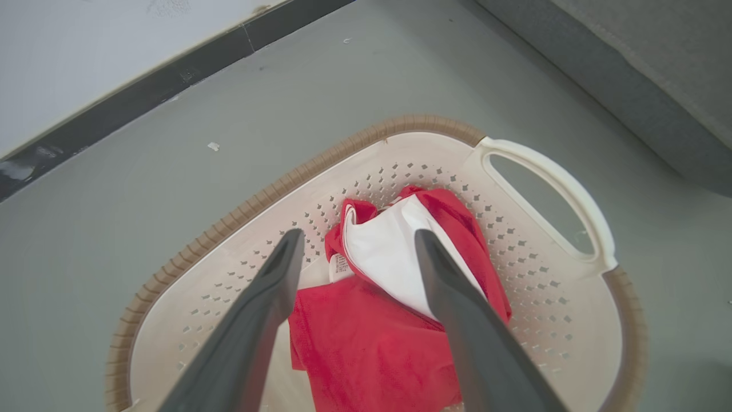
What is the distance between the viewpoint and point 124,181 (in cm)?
35.3

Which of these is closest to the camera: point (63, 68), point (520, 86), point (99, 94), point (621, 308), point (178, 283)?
point (621, 308)

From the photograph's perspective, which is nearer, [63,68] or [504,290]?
[504,290]

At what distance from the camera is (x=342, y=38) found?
0.450m

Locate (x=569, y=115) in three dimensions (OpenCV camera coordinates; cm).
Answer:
(29.3, -11.9, 39.7)

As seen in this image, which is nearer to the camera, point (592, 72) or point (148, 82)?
point (592, 72)

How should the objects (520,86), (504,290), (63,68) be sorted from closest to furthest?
(504,290) → (63,68) → (520,86)

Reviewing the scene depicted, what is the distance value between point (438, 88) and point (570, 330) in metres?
0.347

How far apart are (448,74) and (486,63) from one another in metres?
0.068

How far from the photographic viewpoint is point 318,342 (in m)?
0.229

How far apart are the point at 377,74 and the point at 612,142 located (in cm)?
35.1

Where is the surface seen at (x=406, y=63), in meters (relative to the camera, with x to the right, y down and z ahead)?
(0.063, -0.208, 0.434)

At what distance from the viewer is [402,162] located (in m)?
0.239

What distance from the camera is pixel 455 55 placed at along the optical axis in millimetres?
442

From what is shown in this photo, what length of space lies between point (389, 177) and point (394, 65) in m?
0.259

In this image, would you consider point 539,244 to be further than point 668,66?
No

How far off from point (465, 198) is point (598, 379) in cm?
13.8

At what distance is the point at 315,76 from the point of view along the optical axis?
0.419 m

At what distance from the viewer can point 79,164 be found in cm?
36.0

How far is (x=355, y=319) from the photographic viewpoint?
0.227 m

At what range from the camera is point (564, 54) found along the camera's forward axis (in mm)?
306

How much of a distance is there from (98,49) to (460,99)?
457 mm

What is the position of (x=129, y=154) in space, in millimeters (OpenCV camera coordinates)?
(-319, -59, 367)
